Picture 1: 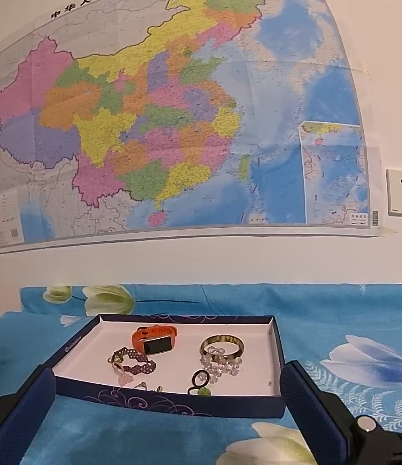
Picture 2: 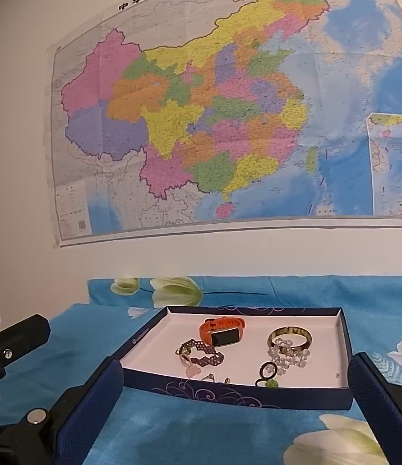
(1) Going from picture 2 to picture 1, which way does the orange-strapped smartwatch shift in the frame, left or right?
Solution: left
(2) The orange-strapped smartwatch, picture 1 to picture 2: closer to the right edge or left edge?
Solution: right edge
